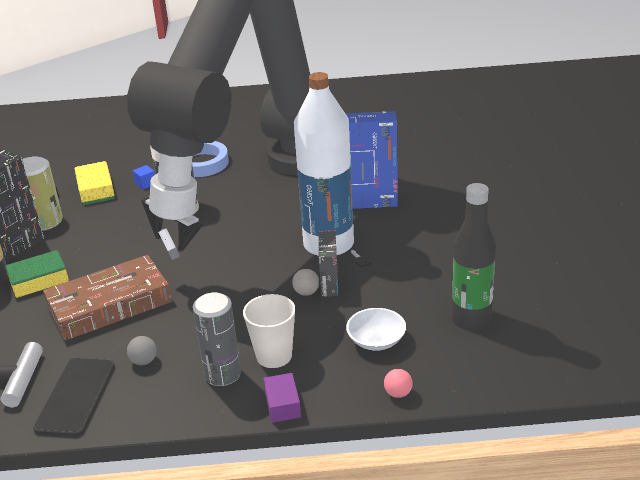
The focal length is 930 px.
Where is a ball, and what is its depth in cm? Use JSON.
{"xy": [305, 282], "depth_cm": 145.8}
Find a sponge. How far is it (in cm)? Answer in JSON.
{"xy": [37, 273], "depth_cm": 152.2}
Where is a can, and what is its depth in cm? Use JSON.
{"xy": [217, 338], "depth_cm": 126.8}
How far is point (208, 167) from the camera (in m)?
1.809
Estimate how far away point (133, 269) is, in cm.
150.8
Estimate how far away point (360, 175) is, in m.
1.650
